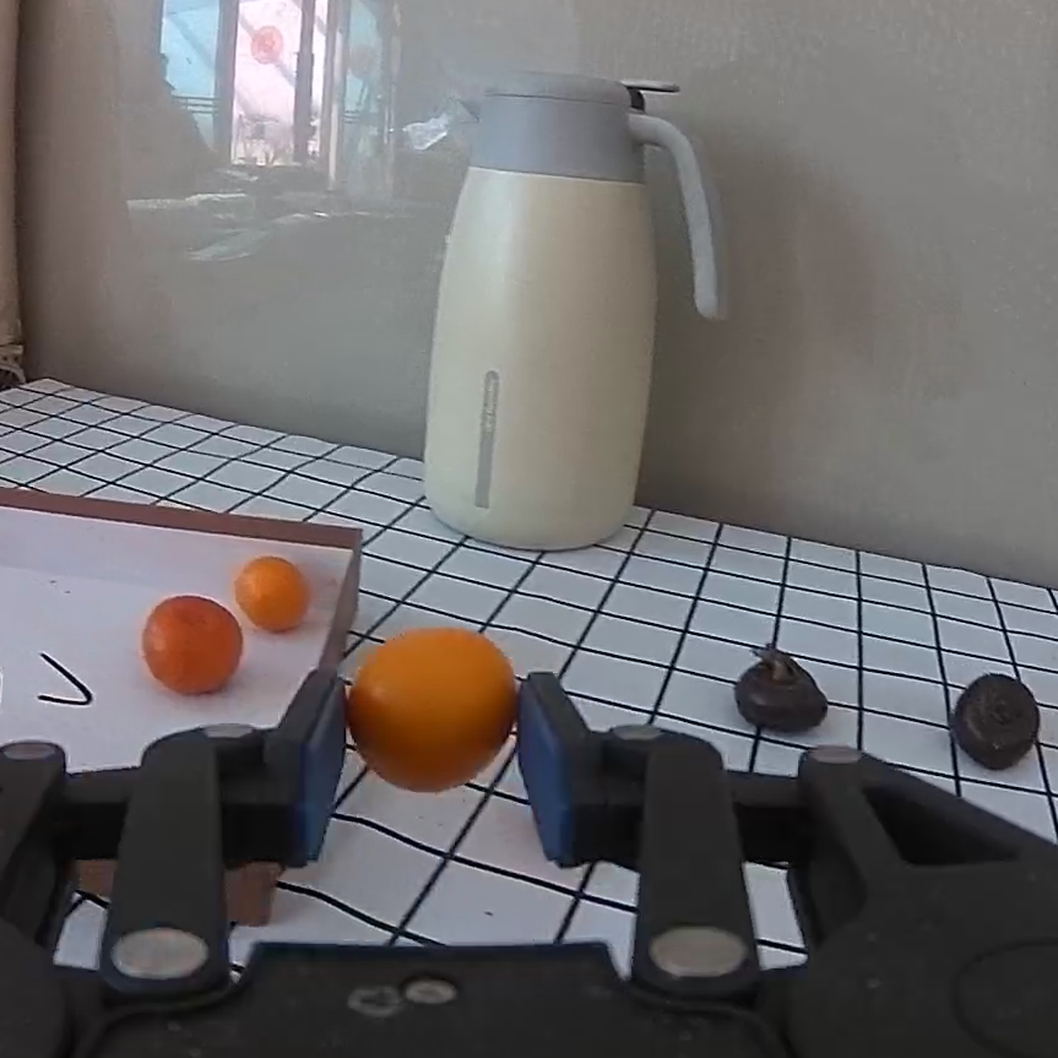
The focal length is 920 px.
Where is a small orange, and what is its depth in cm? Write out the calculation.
Position in the image: (430, 709)
Edge pixels: (432, 629), (432, 791)
Apparent size = 791 - 629 = 162 px
True size ~ 2.6 cm
Depth = focal length * true size / apparent size = 920 * 2.6 / 162 = 14.8 cm
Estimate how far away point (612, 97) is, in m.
0.465
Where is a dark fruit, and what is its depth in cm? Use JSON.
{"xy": [996, 720], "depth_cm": 33.9}
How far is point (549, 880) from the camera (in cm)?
28.9
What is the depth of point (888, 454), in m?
0.562
